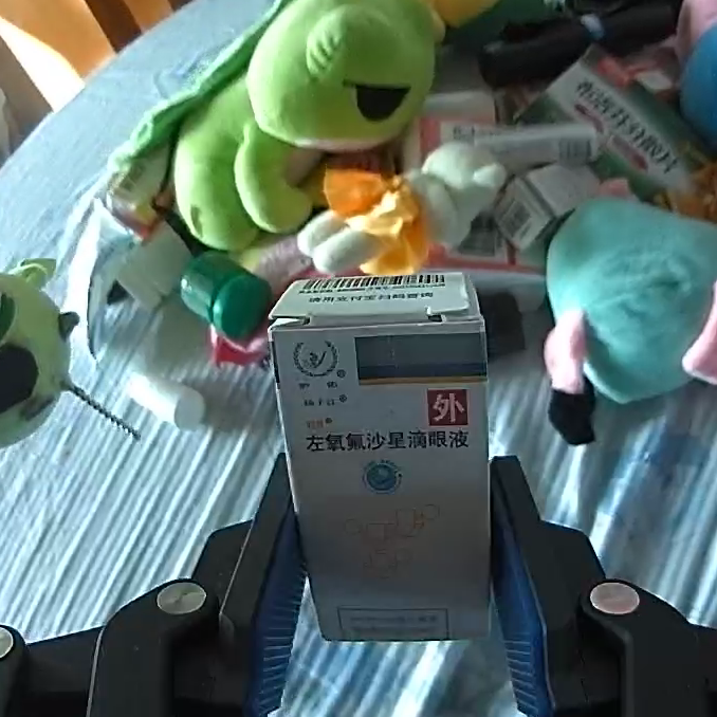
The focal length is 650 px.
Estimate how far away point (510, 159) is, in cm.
36.0
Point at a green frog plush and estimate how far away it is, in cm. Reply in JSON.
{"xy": [306, 110], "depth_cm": 34.5}
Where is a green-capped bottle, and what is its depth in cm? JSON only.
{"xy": [221, 300], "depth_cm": 36.9}
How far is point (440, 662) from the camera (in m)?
0.30
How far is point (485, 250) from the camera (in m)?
0.36
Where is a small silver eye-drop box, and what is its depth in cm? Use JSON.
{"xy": [385, 459], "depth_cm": 9.5}
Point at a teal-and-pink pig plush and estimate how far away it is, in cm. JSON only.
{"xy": [686, 311], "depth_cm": 29.6}
